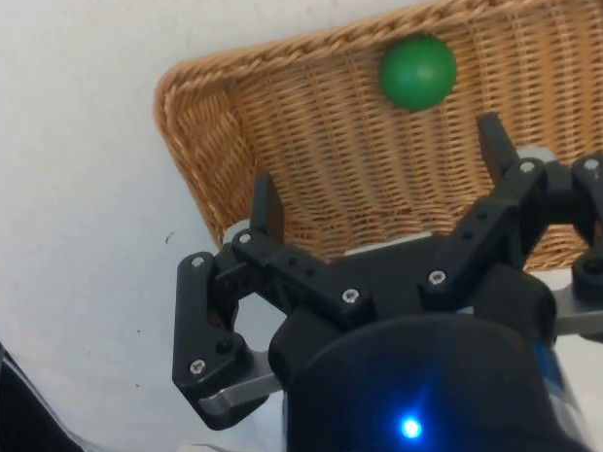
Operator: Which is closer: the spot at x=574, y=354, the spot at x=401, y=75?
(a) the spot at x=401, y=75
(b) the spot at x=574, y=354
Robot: a
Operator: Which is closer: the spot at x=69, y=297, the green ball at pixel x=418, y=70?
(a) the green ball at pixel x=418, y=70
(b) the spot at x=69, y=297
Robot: a
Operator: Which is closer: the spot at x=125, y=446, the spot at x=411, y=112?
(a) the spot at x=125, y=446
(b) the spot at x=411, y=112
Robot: b
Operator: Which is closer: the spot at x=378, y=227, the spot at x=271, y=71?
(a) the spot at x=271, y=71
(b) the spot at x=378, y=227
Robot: a
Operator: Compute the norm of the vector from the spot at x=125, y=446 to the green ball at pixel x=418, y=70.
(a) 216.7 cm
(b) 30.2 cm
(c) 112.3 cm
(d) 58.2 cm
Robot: d
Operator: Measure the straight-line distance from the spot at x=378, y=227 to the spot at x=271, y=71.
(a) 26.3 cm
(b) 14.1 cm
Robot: b
